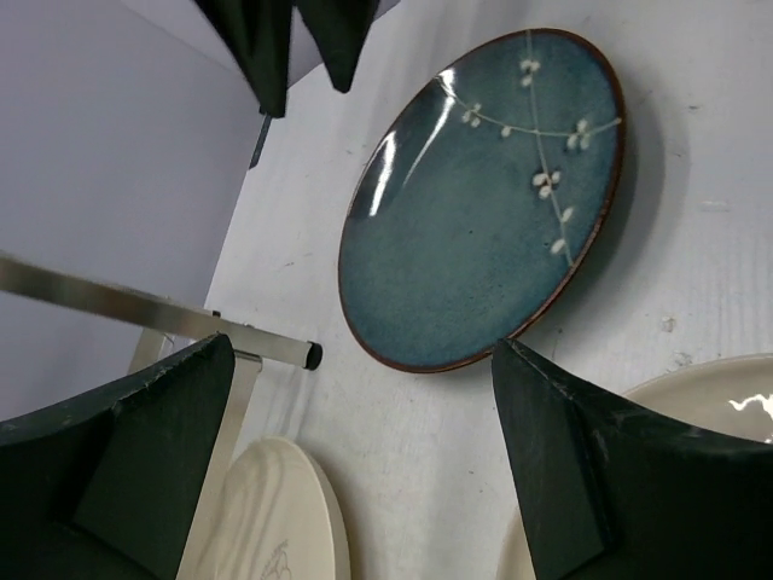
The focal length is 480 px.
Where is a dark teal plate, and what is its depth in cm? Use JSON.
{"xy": [478, 210], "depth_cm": 28.4}
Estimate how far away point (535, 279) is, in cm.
22.7
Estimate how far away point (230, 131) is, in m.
0.73
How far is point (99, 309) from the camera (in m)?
0.30
